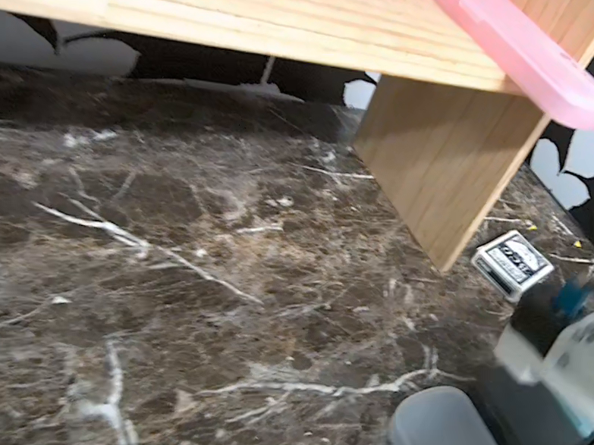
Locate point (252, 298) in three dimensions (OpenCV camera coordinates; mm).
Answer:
(-30, 56, 417)

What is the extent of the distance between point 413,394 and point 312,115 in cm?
35.9

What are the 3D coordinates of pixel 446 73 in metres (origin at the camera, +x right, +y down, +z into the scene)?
(0.097, -0.089, 0.321)

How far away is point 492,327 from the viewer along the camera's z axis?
474 mm

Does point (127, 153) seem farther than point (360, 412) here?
Yes

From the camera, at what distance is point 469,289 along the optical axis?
0.504m

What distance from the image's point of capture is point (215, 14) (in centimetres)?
24.2

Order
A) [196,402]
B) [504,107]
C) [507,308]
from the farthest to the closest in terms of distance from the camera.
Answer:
[507,308] > [504,107] > [196,402]

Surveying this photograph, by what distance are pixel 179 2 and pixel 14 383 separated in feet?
0.717

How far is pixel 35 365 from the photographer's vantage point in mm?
337

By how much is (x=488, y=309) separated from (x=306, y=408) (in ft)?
0.760

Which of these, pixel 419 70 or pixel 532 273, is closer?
pixel 419 70

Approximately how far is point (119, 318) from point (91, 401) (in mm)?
58

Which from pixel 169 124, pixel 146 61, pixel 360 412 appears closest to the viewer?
pixel 360 412

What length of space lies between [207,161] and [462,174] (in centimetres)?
23.9

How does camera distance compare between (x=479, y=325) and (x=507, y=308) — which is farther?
(x=507, y=308)

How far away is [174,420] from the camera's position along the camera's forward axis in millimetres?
331

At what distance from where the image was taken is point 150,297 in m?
0.393

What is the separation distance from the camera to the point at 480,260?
52.9 cm

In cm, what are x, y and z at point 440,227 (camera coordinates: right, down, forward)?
(14.7, 0.4, 50.5)

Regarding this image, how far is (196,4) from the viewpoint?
0.239 metres

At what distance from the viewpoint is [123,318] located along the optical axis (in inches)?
14.75

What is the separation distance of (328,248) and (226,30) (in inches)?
10.42
